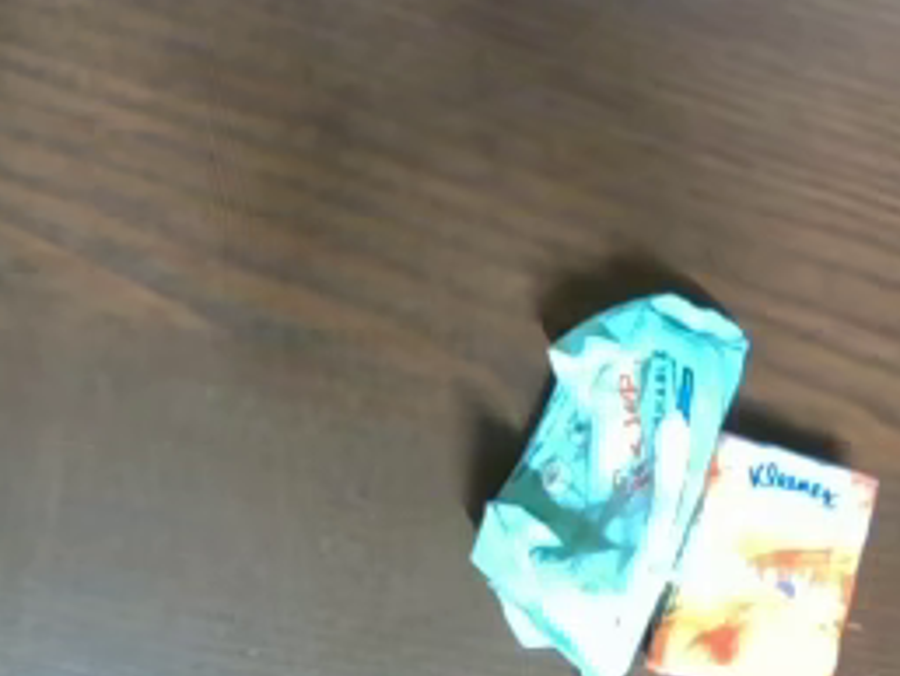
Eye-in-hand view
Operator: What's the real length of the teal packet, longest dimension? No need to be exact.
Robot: 108 mm
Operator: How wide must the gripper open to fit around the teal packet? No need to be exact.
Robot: 49 mm
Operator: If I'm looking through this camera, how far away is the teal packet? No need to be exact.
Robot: 319 mm
